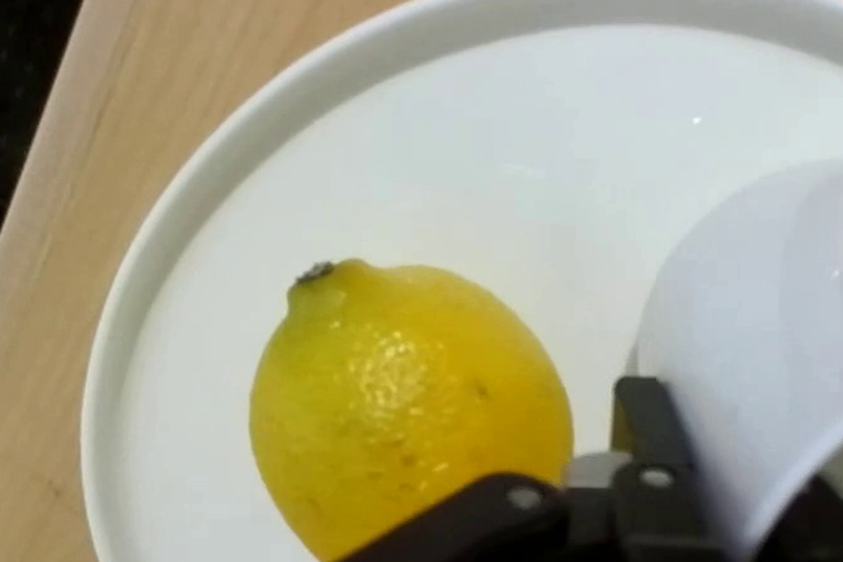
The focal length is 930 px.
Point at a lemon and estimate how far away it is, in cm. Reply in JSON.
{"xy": [409, 402], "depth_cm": 17.6}
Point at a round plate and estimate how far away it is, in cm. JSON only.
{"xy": [505, 138], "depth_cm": 20.9}
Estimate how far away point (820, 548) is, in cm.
10.7
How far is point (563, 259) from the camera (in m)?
0.221
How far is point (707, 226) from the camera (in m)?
0.202
